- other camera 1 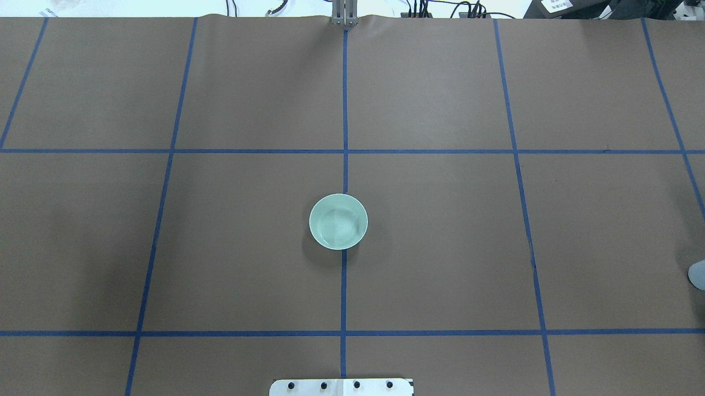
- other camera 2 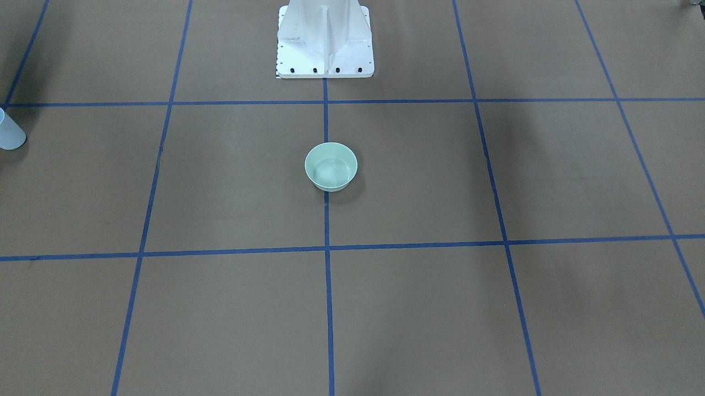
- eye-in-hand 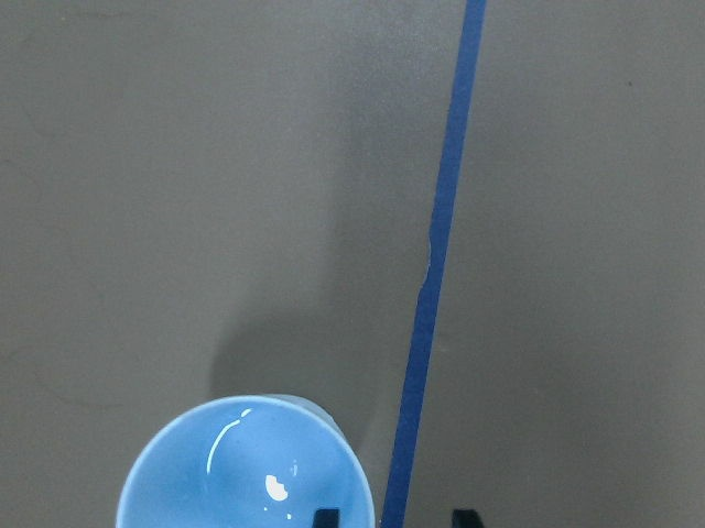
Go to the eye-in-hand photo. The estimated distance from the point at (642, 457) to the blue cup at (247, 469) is 18.5cm.
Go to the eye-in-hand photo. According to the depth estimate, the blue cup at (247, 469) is 23.2cm from the camera.
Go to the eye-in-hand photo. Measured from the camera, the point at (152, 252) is 25.0cm away.
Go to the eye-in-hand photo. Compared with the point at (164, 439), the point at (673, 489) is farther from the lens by 7.3cm.
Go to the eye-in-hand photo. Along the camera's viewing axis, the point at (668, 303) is 24.9cm out.
